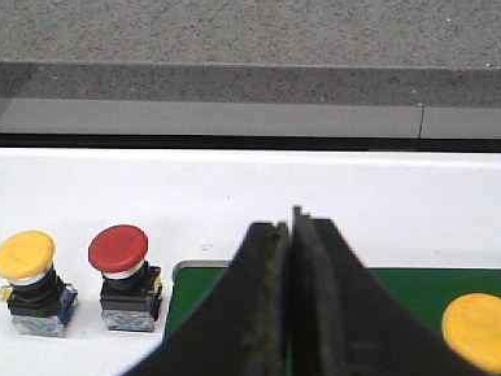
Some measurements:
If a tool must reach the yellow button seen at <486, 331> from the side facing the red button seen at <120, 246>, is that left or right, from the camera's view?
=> Left
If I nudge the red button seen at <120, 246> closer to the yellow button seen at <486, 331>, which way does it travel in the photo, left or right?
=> Right
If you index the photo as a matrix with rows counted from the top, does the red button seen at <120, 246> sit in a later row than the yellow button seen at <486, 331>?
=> No
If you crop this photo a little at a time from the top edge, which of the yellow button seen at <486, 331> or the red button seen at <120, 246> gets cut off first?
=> The red button
